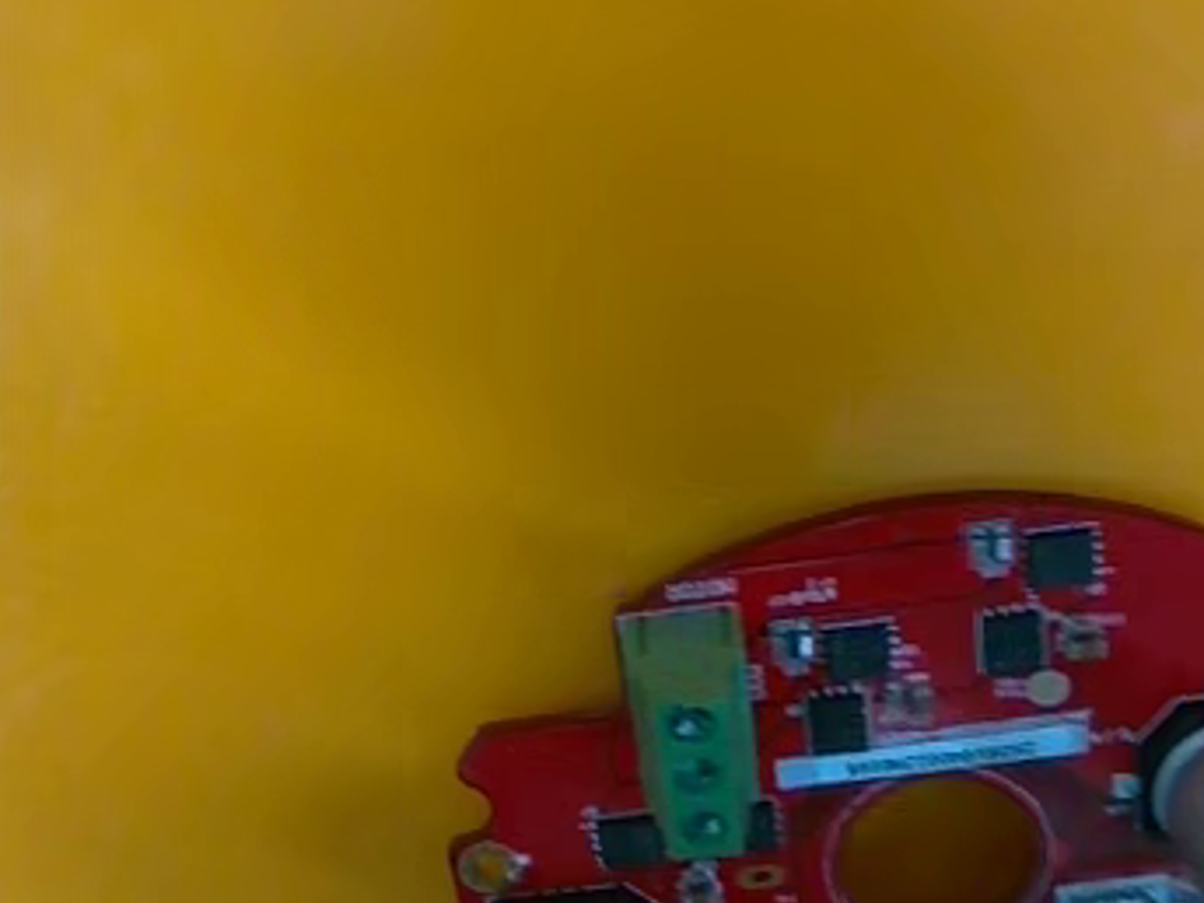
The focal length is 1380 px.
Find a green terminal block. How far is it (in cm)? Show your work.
Location: (691, 698)
Endpoints: (638, 740), (752, 727)
Size in pixels = √((752 - 638)² + (740 - 727)²) = 115 px
Actual size ≈ 1.0 cm
Distance = focal length · actual size / size in pixels = 1380 · 1.0 / 115 = 12.0 cm
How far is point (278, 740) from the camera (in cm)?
13.2
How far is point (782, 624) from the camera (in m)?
0.121
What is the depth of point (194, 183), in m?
0.106
